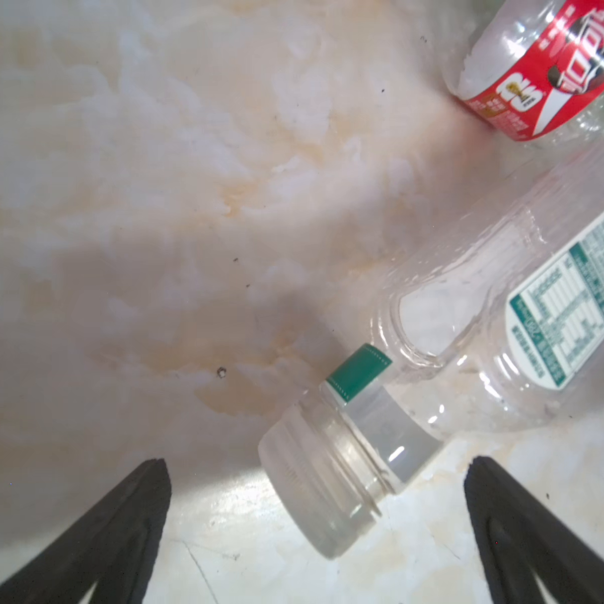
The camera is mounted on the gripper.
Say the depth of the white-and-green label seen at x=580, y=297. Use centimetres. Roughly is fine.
10 centimetres
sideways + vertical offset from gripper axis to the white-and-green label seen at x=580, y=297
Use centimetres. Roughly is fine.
Right: 8 centimetres and up: 4 centimetres
